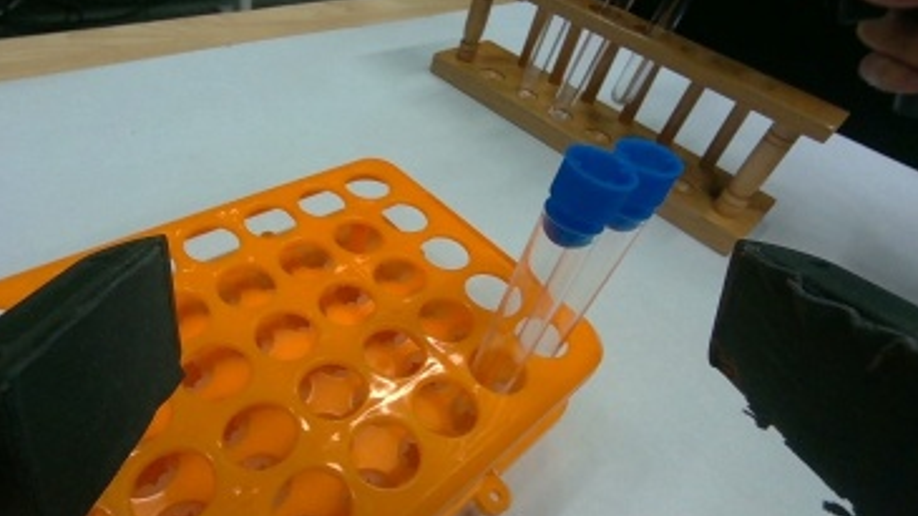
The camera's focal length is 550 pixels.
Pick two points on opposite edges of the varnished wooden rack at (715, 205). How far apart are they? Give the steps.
True size ≈ 21.4 cm
Edges: (464, 37), (769, 175)
Size in pixels = √((769 − 464)² + (175 − 37)²) = 335 px
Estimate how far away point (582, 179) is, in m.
0.114
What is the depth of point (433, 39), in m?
0.468
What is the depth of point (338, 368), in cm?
15.7
